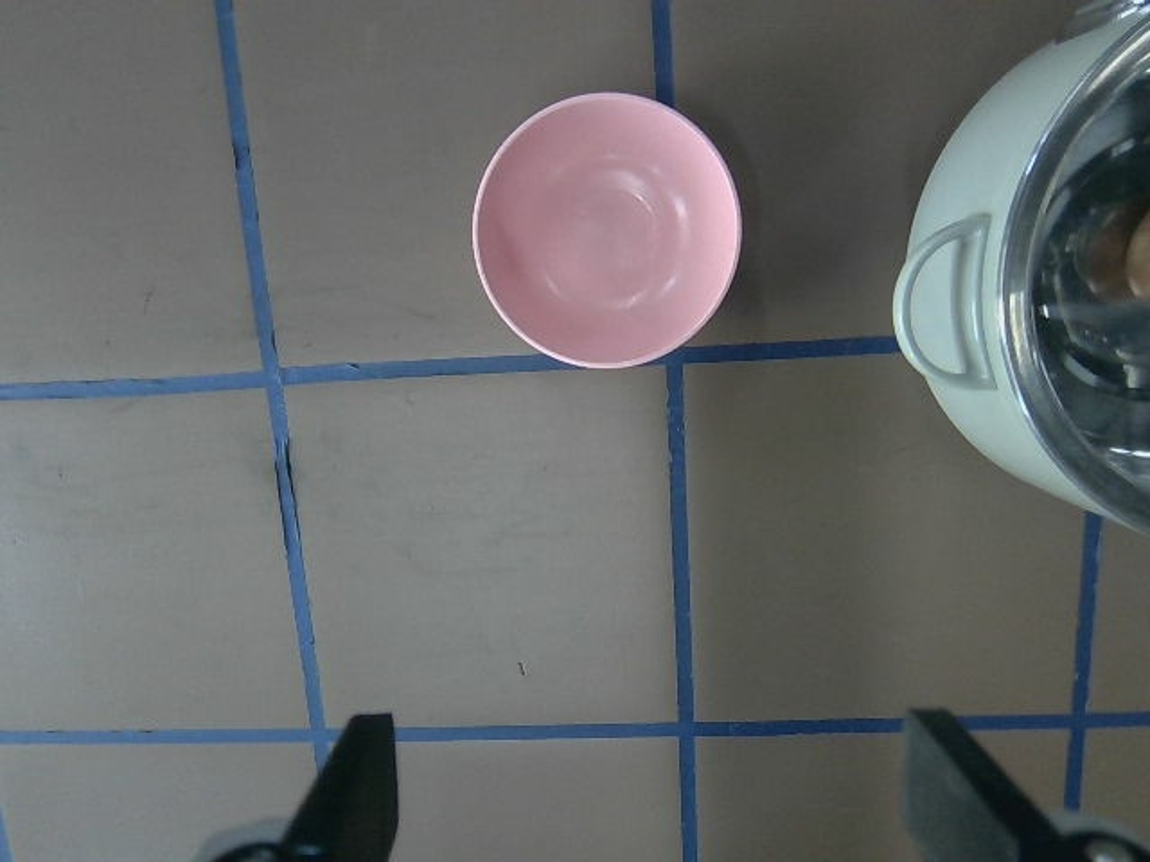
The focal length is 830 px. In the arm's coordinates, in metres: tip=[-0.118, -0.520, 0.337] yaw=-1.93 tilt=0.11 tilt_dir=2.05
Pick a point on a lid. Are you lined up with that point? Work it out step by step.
Lid: at (1075, 243)
Where the gripper would land: (643, 424)
Error right in the picture ~ 0.212 m
Error up in the picture ~ 0.100 m
Picture right, in the arm's axes = (cos(yaw), sin(yaw)) = (cos(-1.93), sin(-1.93)) = (-0.352, -0.936)
Picture up, in the arm's axes = (-sin(yaw), cos(yaw)) = (0.936, -0.352)
Move = error right * picture right + error up * picture up = 0.212 * (-0.352, -0.936) + 0.100 * (0.936, -0.352) = (0.019, -0.234) m
New position = tip + move = (-0.118, -0.520) + (0.019, -0.234) = (-0.099, -0.754) m
Length of the move = sqrt(0.019**2 + (-0.234)**2) = 0.235 m
Lined up (within 0.02 m)? 0.235 >= 0.02, so no
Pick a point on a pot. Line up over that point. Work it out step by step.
Pot: at (1019, 295)
Where the gripper would land: (643, 424)
Error right in the picture ~ 0.154 m
Error up in the picture ~ 0.077 m
Picture right, in the arm's axes = (cos(yaw), sin(yaw)) = (cos(-1.93), sin(-1.93)) = (-0.352, -0.936)
Picture up, in the arm's axes = (-sin(yaw), cos(yaw)) = (0.936, -0.352)
Move = error right * picture right + error up * picture up = 0.154 * (-0.352, -0.936) + 0.077 * (0.936, -0.352) = (0.018, -0.171) m
New position = tip + move = (-0.118, -0.520) + (0.018, -0.171) = (-0.100, -0.691) m
Length of the move = sqrt(0.018**2 + (-0.171)**2) = 0.172 m
Lined up before moving (within 0.02 m)? 0.172 >= 0.02, so no
